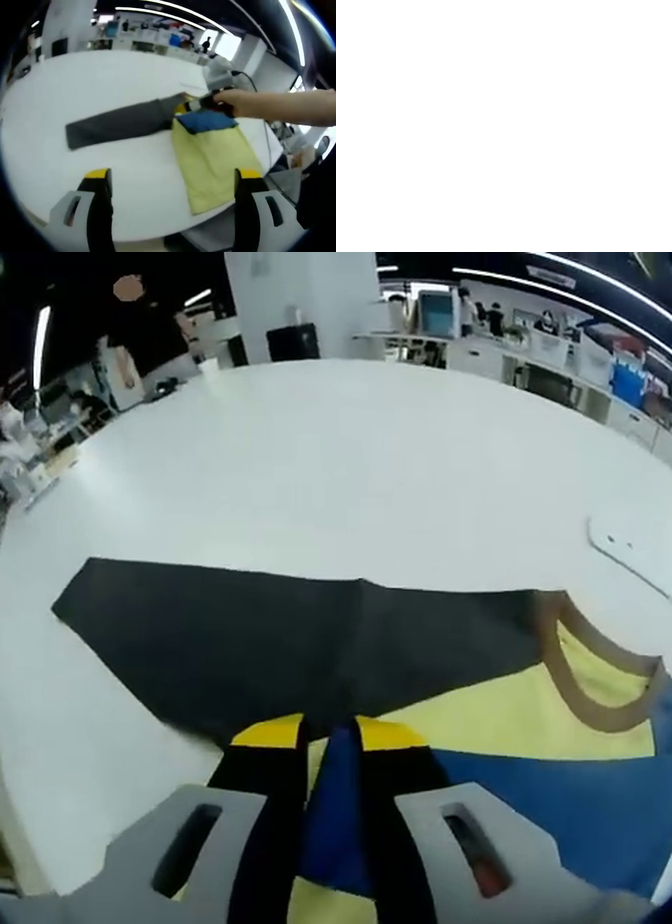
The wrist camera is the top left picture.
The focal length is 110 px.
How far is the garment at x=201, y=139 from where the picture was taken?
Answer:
It's about 33.3 cm away.
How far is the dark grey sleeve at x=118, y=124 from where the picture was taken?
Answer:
It's about 27.6 cm away.
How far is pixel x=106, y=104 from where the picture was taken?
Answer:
It's about 31.2 cm away.
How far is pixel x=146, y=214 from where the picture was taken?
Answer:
It's about 15.4 cm away.
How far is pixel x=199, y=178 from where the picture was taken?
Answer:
It's about 24.0 cm away.
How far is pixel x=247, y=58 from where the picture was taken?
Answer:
It's about 305.2 cm away.
